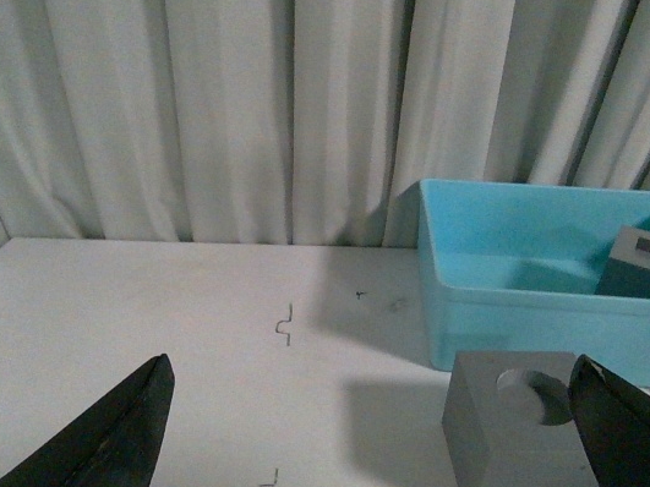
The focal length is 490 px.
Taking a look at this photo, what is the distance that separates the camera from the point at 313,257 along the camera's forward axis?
2.076 ft

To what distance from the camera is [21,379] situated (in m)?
0.441

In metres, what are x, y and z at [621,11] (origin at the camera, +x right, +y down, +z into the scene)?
(0.306, -0.239, 0.513)

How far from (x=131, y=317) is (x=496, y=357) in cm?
37.2

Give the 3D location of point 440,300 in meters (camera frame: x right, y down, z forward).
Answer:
(0.098, 0.049, 0.417)

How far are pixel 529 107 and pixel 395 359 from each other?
13.02 inches

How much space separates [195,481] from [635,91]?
580 mm

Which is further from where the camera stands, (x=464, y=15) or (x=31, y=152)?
(x=31, y=152)

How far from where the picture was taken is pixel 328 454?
380 millimetres

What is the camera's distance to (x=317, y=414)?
0.415m

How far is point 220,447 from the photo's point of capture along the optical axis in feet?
1.259

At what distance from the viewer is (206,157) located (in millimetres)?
583

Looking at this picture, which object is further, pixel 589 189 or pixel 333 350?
pixel 589 189

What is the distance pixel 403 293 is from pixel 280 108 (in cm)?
25.4

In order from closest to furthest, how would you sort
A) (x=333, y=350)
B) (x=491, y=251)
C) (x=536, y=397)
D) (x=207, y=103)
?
1. (x=536, y=397)
2. (x=333, y=350)
3. (x=207, y=103)
4. (x=491, y=251)

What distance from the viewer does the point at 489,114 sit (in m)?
0.555

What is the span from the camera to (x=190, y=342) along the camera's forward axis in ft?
1.610

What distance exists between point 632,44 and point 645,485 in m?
0.574

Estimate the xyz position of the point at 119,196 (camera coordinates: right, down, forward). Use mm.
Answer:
(-259, -59, 611)

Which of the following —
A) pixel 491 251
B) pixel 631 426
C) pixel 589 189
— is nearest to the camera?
pixel 631 426

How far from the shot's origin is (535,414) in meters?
0.328

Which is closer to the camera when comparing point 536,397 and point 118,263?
point 536,397

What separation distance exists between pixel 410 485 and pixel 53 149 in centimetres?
54.6
